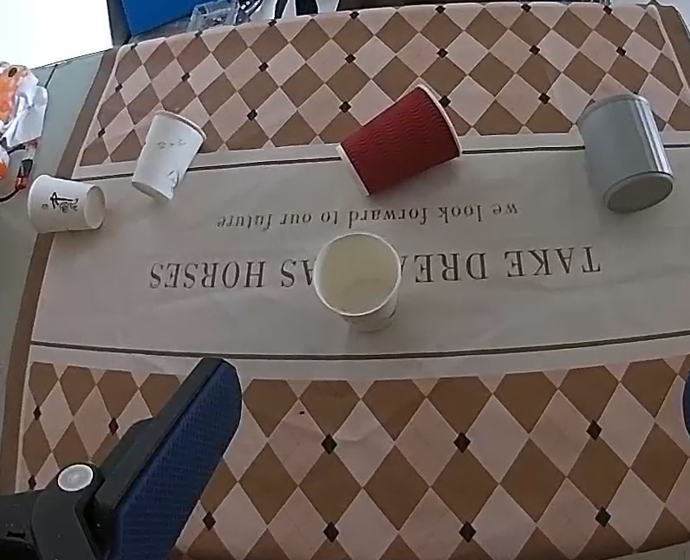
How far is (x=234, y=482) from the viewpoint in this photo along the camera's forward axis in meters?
0.479

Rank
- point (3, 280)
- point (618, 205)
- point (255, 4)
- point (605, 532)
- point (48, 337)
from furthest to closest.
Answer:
1. point (255, 4)
2. point (3, 280)
3. point (48, 337)
4. point (618, 205)
5. point (605, 532)

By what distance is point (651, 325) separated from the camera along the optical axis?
1.486ft

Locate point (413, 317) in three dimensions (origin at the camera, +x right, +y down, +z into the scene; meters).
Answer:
(0.064, 0.036, 0.507)

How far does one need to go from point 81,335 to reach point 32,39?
692 millimetres

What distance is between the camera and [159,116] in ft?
1.908

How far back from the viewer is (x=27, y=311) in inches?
23.61

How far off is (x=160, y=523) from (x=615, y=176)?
0.488 metres

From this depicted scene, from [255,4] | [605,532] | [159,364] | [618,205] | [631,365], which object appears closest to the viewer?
[605,532]

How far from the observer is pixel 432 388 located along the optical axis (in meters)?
0.478

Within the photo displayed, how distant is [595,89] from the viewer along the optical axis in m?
0.565

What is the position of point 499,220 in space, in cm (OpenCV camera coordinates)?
(15.7, -6.0, 52.6)

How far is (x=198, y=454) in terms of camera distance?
10.6 cm

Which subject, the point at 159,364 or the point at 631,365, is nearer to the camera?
the point at 631,365

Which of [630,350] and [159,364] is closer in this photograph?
[630,350]

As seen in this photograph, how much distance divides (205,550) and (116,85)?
0.633 meters

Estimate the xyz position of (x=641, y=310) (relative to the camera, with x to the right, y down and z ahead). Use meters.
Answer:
(0.283, 0.036, 0.461)

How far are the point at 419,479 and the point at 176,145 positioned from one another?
0.434 m

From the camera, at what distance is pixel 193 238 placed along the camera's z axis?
58.8 cm

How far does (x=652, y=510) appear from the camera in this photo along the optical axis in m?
0.391

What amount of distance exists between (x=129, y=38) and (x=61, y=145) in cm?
68.9

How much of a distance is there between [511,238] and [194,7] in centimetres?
105.1
